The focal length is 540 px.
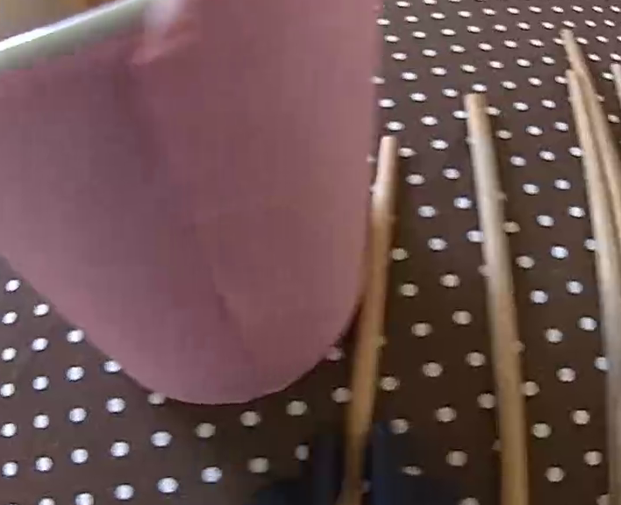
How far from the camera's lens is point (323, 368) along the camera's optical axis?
132 mm

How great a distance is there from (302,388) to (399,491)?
0.146ft

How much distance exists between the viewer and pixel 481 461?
118 millimetres

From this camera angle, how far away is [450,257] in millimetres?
146

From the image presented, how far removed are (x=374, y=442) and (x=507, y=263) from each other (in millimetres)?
66

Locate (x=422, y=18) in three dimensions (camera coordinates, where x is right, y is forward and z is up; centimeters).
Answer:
(4.4, 20.3, 9.6)

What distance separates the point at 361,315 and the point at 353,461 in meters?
0.038

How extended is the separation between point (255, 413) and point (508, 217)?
9.0 cm

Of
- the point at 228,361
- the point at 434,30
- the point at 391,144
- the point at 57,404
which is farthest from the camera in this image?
the point at 434,30

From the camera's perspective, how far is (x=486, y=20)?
202mm

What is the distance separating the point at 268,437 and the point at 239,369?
0.074 feet

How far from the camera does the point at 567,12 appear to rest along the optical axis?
0.681ft

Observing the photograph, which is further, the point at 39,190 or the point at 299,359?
the point at 299,359

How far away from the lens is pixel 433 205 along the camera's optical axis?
0.155 meters

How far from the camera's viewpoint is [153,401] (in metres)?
0.130

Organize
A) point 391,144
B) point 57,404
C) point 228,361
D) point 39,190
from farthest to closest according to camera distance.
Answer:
1. point 391,144
2. point 57,404
3. point 228,361
4. point 39,190

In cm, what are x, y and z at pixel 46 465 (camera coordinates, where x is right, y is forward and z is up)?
(-7.0, 12.2, -5.4)

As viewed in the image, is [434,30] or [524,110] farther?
[434,30]

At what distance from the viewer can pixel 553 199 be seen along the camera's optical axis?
0.506 ft

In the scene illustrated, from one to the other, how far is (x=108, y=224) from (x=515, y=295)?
10.9cm

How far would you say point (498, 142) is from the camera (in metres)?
0.167

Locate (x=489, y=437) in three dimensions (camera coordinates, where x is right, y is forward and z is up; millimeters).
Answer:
(43, 120, -44)

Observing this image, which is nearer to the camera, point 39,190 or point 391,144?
point 39,190
